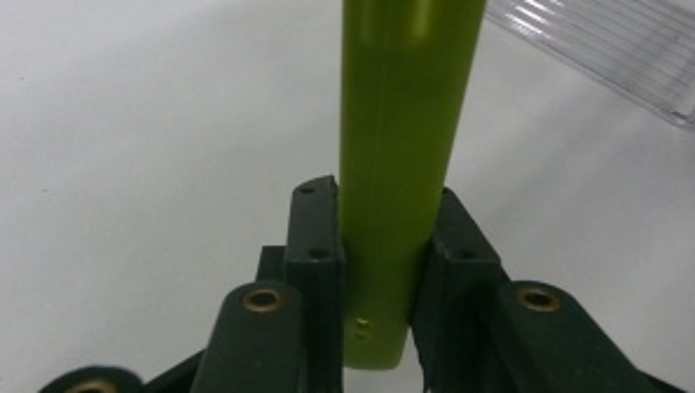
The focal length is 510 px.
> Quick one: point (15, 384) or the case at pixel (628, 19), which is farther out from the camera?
The case at pixel (628, 19).
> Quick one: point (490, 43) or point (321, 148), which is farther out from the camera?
Point (490, 43).
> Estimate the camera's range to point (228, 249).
6.7in.
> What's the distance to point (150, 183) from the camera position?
7.1in.
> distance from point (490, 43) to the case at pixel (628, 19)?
3.4in.
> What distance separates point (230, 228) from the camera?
6.8in.
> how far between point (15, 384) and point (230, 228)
3.0in.
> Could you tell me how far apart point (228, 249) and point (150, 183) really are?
1.5in.
